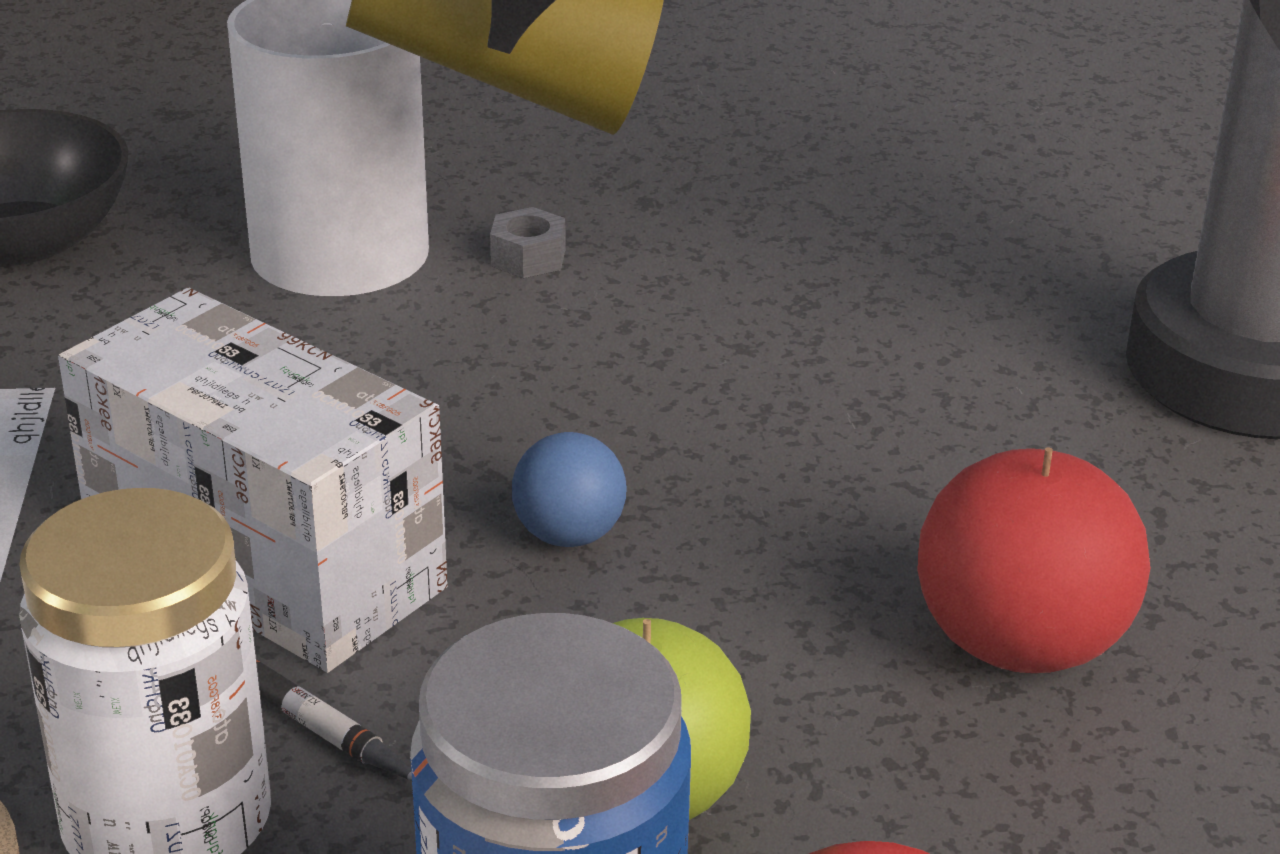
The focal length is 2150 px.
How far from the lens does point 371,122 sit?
0.917 metres

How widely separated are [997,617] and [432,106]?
51.8cm

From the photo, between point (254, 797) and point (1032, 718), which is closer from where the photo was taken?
point (254, 797)

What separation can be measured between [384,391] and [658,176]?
1.131 ft

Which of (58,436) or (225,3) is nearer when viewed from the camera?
(58,436)

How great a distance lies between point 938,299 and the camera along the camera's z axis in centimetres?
96.2

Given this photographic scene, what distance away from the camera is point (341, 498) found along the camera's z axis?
71.5 cm

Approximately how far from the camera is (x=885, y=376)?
2.980ft

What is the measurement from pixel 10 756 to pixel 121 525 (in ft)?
0.410

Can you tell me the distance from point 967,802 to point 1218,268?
282mm

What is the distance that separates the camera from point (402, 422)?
72.9cm

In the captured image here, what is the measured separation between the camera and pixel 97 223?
973 millimetres

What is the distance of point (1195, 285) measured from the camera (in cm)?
88.7

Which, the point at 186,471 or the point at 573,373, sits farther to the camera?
the point at 573,373

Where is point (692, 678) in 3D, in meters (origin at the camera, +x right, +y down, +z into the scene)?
(0.016, 0.077, 0.657)

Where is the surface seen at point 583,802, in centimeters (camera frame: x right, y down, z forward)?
(-1.4, 9.6, 55.0)

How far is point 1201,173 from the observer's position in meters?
1.068

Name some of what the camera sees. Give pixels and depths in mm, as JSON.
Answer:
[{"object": "jar", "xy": [145, 676], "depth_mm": 609}, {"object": "nut", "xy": [527, 242], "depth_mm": 965}]
